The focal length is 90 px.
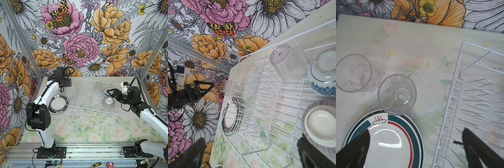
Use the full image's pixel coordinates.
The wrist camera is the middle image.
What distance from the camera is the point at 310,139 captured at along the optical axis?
0.611 ft

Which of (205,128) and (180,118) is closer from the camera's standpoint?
(180,118)

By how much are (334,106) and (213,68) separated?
2.776 ft

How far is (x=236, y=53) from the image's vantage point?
2.293 feet

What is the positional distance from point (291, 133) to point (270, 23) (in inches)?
17.38

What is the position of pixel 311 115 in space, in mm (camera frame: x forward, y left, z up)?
(184, -117, -58)

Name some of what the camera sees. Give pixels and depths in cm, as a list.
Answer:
- grey bowl [334,127]: 15.2 cm

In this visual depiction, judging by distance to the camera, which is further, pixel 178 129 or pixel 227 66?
pixel 227 66

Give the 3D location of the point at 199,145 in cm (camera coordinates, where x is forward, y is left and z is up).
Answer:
(7.9, 4.6, -5.1)

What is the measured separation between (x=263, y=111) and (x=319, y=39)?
1.013 feet

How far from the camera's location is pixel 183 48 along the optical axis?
0.700m

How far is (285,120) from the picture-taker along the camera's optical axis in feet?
0.957

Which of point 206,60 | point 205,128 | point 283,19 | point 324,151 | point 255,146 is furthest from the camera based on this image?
point 206,60

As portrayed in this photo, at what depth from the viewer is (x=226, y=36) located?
22.46 inches

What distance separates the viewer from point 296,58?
0.263 metres

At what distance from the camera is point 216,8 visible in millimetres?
436

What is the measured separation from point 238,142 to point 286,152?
0.264 m

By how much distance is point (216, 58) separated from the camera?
2.652ft
